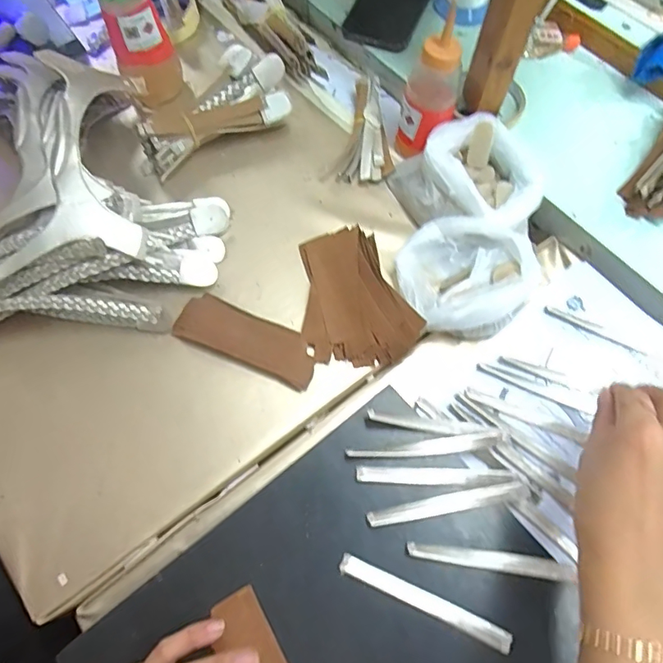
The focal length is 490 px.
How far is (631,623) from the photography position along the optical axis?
0.813 ft

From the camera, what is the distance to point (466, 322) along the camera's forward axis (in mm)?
419

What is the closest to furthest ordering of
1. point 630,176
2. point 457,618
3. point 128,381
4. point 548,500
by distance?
1. point 457,618
2. point 548,500
3. point 128,381
4. point 630,176

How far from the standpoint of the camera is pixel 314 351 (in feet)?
1.416

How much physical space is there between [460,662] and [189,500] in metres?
0.225

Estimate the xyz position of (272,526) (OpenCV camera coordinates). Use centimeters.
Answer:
(-4.3, 14.4, 36.2)

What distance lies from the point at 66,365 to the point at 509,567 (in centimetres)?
39.2

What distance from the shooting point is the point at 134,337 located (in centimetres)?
44.0

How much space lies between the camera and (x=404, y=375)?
1.399 ft

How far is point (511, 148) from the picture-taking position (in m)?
0.469

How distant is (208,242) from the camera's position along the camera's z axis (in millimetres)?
473

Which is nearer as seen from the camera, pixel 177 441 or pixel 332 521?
pixel 332 521

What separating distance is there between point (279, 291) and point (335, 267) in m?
0.057

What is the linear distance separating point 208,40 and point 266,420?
19.19 inches

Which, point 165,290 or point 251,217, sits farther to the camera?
point 251,217

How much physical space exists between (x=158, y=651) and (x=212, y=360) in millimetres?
212

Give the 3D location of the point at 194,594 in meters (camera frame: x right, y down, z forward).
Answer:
(-0.096, 0.184, 0.343)

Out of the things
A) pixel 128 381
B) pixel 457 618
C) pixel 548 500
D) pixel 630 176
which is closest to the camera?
pixel 457 618

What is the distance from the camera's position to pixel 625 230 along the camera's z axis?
45.7cm

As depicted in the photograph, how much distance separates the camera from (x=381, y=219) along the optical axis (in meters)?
0.495

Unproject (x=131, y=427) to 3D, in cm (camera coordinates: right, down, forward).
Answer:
(-16.7, 8.1, 40.9)

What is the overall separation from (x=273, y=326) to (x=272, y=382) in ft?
0.174

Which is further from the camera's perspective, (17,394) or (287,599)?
(17,394)
